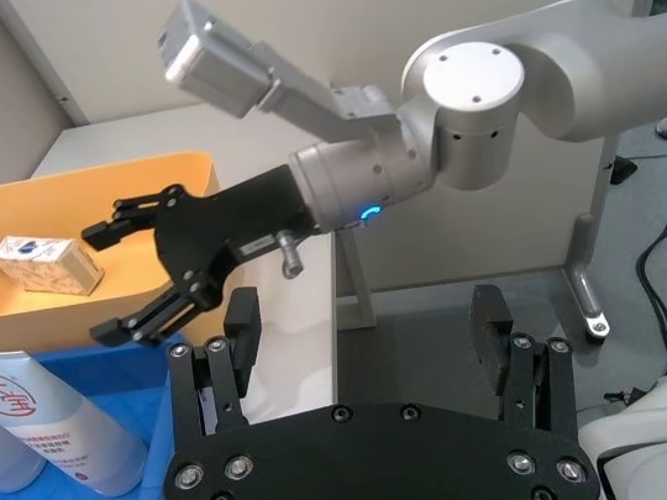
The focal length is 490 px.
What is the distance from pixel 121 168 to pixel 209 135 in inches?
12.97

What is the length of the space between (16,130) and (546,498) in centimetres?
89.6

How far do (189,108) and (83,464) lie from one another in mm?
678

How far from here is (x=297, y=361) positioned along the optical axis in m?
0.46

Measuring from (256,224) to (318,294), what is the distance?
241 mm

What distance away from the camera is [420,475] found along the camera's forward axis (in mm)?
110

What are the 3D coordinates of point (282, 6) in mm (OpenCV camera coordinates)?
(-80, -380, 756)

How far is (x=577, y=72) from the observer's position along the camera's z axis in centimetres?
29.7

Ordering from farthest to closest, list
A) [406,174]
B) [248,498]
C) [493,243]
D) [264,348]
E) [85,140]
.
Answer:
[493,243], [85,140], [264,348], [406,174], [248,498]

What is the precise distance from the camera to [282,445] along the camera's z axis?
11.9 cm

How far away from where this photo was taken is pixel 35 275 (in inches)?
20.32

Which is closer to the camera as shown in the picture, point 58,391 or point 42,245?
point 58,391

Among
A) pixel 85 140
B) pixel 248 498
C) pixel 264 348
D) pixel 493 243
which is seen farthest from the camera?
pixel 493 243

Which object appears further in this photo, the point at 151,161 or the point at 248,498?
the point at 151,161

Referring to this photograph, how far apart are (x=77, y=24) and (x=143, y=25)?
102mm

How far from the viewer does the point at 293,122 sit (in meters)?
0.25

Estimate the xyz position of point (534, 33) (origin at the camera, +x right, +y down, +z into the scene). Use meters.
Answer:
(0.130, -0.140, 0.308)

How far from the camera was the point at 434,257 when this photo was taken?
1.17m

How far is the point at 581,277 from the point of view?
1.22 m

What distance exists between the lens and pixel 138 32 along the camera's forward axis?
2.557 ft

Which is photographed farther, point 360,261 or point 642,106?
point 360,261

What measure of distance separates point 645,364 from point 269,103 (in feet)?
4.08

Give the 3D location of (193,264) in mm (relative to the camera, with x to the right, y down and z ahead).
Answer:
(-80, 8, 281)
